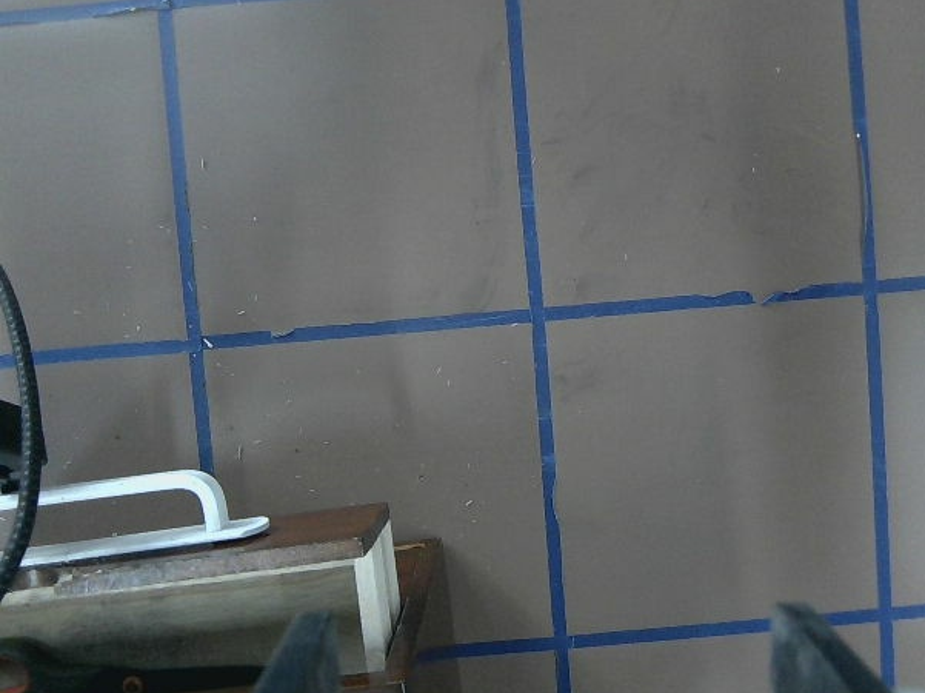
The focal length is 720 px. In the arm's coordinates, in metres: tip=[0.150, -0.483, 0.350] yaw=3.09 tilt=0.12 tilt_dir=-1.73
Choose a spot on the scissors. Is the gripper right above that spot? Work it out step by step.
Scissors: pixel (91, 682)
Going straight down, the gripper lands at: (511, 454)
Gap right in the picture ≈ -0.212 m
Gap up in the picture ≈ -0.088 m
Picture right, in the arm's axes = (cos(yaw), sin(yaw)) = (cos(3.09), sin(3.09)) = (-0.999, 0.052)
Picture up, in the arm's axes = (-sin(yaw), cos(yaw)) = (-0.052, -0.999)
Move = gap right · picture right + gap up · picture up = -0.212 · (-0.999, 0.052) + (-0.088) · (-0.052, -0.999) = (0.216, 0.077) m
Goal = tip + move = (0.150, -0.483) + (0.216, 0.077) = (0.366, -0.406) m
Distance to move = √(0.216² + 0.077²) = 0.229 m
Lined up (within 0.02 m)? 0.229 ≥ 0.02, so no
